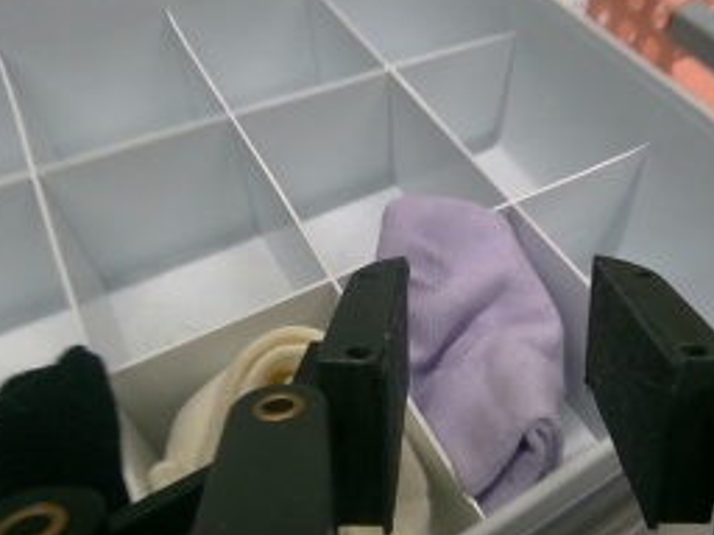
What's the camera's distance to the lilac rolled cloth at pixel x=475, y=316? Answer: 16.4 cm.
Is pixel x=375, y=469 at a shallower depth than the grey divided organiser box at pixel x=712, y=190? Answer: Yes.
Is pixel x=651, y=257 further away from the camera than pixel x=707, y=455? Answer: Yes.
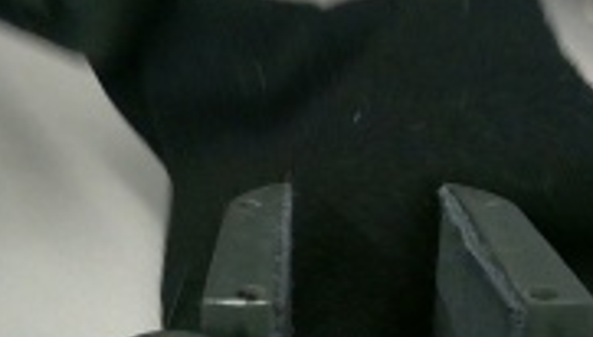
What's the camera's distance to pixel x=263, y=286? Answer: 7.2 cm.
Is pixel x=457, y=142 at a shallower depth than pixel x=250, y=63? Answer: Yes.
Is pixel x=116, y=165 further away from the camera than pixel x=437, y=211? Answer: Yes.
